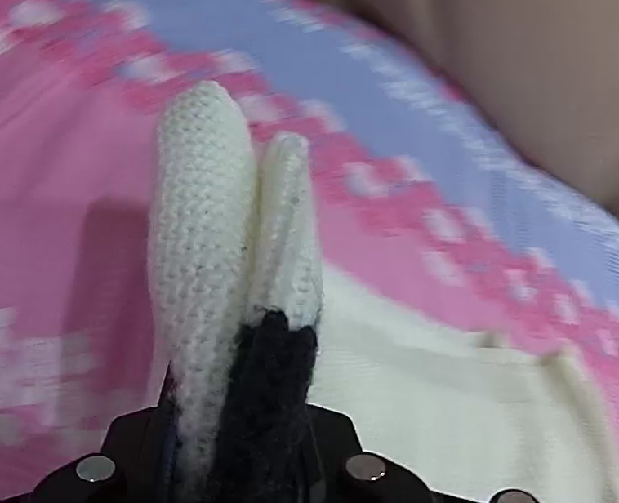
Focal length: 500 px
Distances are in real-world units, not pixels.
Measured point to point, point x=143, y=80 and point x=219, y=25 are 13.9 cm apart.
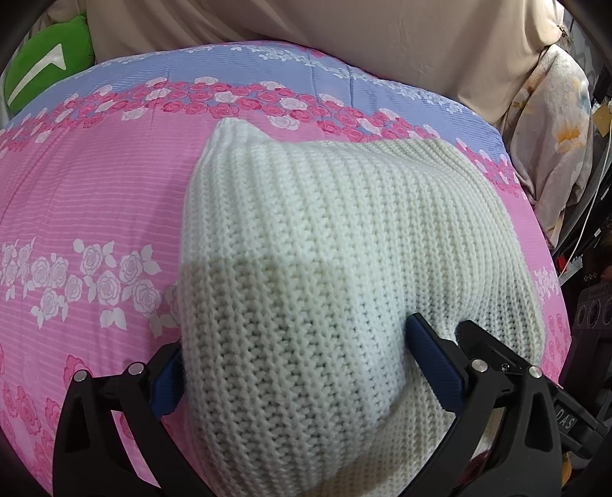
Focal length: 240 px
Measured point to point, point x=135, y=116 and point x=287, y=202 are 26.9 cm apart.
